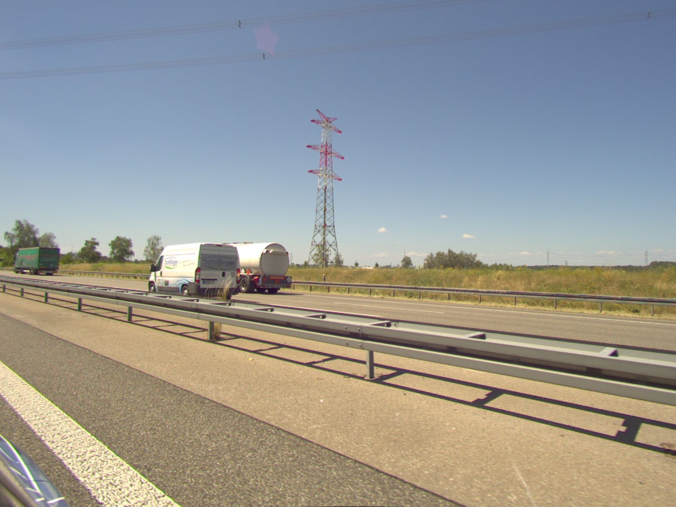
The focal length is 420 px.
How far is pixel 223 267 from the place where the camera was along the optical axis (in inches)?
619

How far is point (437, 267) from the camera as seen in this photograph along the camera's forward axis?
31.7 metres

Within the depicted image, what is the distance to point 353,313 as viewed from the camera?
14529mm

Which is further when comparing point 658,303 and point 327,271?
point 327,271

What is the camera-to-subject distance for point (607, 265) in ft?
75.9

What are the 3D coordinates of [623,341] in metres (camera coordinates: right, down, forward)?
(6.21, 1.86, 8.89)

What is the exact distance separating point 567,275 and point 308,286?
1549cm

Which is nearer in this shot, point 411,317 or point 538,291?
point 411,317

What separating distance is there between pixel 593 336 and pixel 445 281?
18689mm

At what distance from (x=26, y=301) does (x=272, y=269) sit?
31.6ft

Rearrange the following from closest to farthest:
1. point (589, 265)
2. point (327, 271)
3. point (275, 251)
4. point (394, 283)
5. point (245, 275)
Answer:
point (245, 275)
point (275, 251)
point (589, 265)
point (394, 283)
point (327, 271)

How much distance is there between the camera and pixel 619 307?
19936 mm

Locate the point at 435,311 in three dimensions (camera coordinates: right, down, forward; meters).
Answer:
(3.90, 2.23, 16.62)

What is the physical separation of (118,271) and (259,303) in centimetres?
6167

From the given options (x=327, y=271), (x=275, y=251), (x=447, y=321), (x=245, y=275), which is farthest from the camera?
(x=327, y=271)

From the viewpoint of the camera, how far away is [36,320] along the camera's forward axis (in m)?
11.1

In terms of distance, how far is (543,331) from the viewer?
10543 mm

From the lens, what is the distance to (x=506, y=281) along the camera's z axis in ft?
85.4

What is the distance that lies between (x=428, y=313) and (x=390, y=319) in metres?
3.12

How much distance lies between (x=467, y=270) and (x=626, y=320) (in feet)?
44.6

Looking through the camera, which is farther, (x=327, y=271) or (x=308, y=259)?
(x=327, y=271)

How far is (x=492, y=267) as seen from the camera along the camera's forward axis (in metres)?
28.0

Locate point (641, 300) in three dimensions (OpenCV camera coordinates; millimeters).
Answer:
(13231, 1987, 17762)
